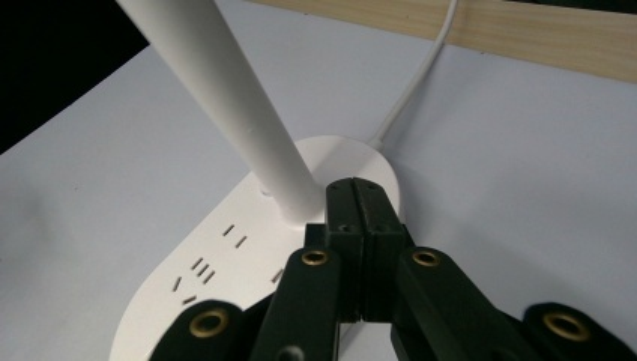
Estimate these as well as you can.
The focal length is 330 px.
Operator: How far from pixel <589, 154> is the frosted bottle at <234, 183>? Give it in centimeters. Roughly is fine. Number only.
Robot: not in this picture
Operator: Pixel <322, 173> is how far from the camera? Give it in centimeters. Roughly is fine. Number only.
Robot: 19
Operator: Point to the upright stem.
Robot: <232, 106>
